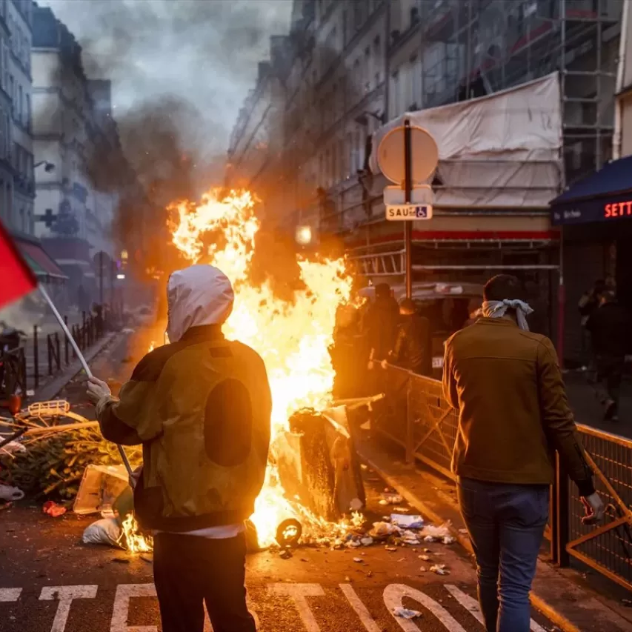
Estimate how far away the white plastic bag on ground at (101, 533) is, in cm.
612.5
